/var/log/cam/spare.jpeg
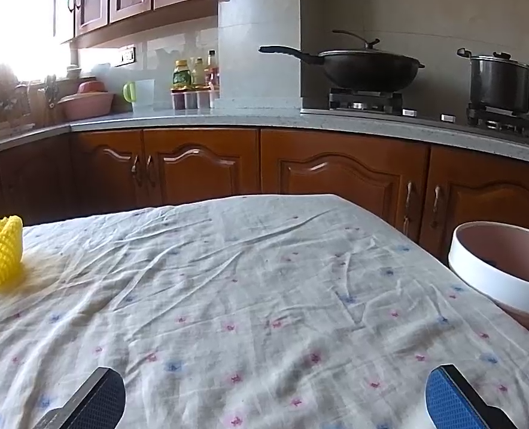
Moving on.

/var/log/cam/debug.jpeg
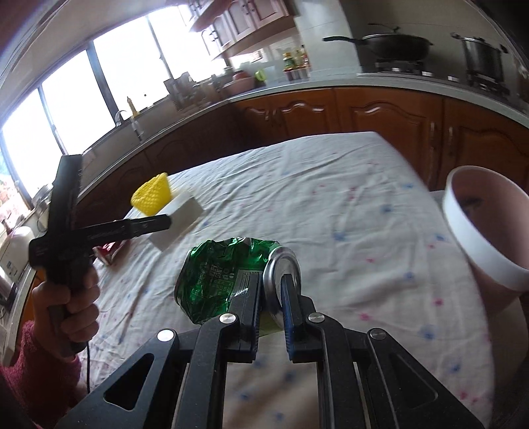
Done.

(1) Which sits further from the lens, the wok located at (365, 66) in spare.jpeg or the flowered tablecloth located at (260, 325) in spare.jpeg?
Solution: the wok
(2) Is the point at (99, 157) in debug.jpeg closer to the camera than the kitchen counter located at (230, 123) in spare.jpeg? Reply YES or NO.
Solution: NO
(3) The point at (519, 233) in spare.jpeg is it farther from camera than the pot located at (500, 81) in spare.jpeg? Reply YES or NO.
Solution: NO
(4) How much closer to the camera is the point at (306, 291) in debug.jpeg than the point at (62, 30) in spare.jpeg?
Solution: 139 cm
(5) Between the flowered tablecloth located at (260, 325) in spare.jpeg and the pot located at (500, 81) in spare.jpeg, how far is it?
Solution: 96 cm
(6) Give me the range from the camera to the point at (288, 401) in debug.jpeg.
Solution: 11 cm
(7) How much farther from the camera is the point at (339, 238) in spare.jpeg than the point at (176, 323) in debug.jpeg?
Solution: 23 cm
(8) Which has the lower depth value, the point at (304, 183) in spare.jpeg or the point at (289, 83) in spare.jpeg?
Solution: the point at (304, 183) in spare.jpeg
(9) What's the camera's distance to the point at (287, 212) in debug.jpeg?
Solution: 26 cm
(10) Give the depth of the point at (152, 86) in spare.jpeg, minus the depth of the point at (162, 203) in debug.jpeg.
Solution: 121 cm
